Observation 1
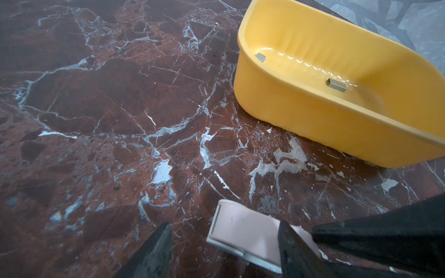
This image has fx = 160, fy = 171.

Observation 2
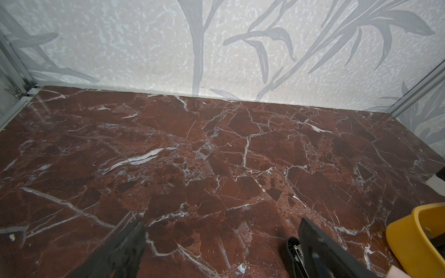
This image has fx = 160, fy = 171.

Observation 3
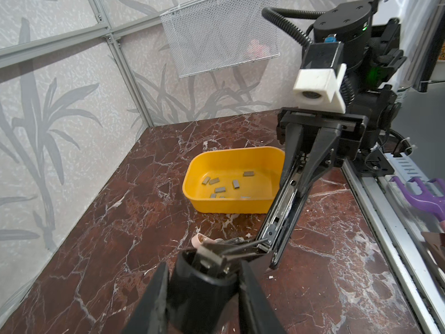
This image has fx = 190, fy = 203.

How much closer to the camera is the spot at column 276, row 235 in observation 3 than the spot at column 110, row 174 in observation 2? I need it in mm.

44 mm

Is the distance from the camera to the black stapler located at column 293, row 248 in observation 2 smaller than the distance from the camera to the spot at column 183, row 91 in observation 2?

yes

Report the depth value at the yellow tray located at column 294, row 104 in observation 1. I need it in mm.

143 mm

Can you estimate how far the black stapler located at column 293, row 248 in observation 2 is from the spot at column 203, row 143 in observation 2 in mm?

222 mm

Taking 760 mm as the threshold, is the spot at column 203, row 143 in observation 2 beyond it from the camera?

no

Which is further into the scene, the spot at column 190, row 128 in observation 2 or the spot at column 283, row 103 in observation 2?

the spot at column 283, row 103 in observation 2

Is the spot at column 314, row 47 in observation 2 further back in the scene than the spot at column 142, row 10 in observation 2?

yes

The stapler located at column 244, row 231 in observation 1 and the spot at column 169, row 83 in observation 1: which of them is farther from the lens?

the spot at column 169, row 83 in observation 1

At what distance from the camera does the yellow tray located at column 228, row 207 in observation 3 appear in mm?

411 mm

